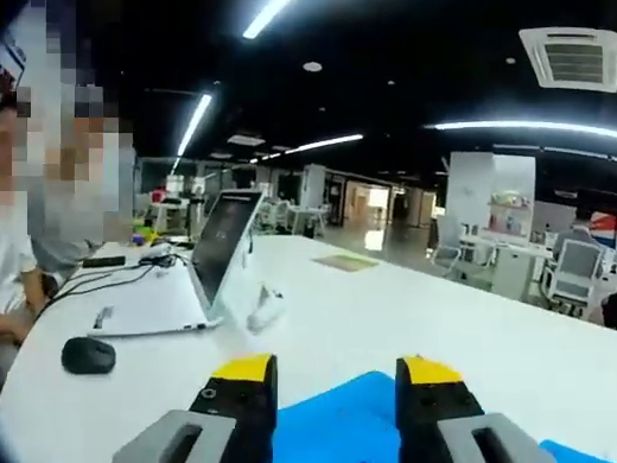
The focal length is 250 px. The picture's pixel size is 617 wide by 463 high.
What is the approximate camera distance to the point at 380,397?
0.709 ft

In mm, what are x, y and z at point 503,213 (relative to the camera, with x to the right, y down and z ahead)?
(2768, -295, 2789)

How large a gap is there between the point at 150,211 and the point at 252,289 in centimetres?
523.9

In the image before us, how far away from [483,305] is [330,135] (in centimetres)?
441.2

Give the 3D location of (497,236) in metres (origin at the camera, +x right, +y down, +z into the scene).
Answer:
(2.674, 0.053, 2.831)

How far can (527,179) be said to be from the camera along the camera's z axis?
2.512 metres

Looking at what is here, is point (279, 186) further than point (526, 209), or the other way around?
point (279, 186)

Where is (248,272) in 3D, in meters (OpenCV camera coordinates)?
(-0.186, 0.124, 0.751)

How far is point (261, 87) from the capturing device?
3.171 meters

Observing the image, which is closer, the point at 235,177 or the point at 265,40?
the point at 265,40

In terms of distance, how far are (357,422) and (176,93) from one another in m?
4.392

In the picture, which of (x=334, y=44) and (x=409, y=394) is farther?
(x=334, y=44)

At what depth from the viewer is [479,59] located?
5.144ft

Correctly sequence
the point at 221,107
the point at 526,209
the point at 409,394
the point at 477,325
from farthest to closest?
the point at 221,107 → the point at 526,209 → the point at 477,325 → the point at 409,394

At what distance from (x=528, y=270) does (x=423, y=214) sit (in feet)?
8.324

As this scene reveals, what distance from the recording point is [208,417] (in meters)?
0.053

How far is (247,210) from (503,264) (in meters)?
2.829

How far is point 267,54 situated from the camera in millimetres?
2353

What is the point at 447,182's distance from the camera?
14.255 feet

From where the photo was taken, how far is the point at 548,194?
3095mm

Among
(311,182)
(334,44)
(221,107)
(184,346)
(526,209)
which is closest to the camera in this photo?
(184,346)

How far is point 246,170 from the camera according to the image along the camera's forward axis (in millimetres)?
4962

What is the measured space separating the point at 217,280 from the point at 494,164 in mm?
4106
